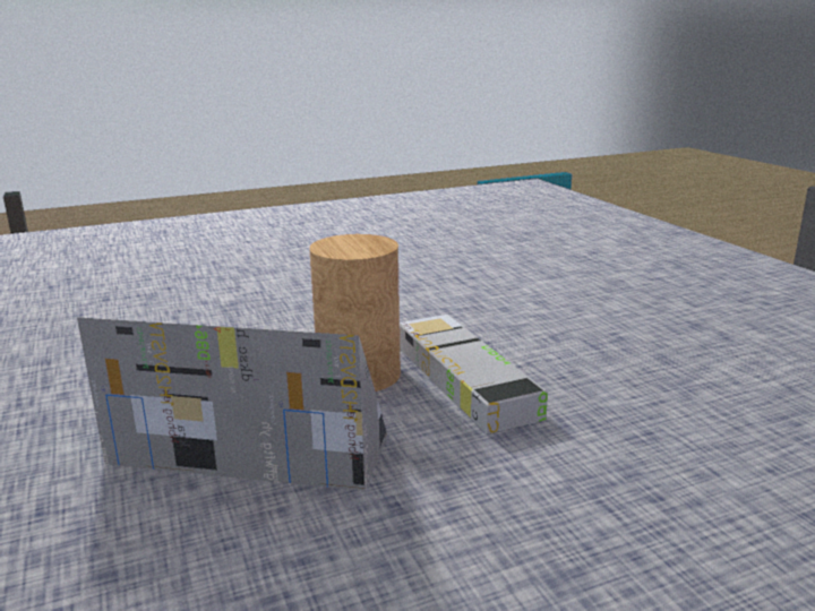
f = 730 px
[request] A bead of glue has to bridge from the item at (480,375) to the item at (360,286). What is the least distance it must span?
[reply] 1.0 cm.
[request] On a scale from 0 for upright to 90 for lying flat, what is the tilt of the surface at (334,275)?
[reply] 0 deg.
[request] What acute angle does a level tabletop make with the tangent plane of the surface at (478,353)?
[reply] 0 deg.
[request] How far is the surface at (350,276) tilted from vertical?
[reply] 0 deg.
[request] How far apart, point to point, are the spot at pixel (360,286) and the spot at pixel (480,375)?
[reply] 7.5 cm.
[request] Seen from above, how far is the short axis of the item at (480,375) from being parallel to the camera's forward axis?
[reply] 67 deg.
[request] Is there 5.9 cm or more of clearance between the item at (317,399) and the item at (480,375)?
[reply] No.
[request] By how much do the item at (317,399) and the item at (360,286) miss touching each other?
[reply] 3.6 cm.
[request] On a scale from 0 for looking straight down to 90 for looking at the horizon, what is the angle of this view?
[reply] 69 deg.
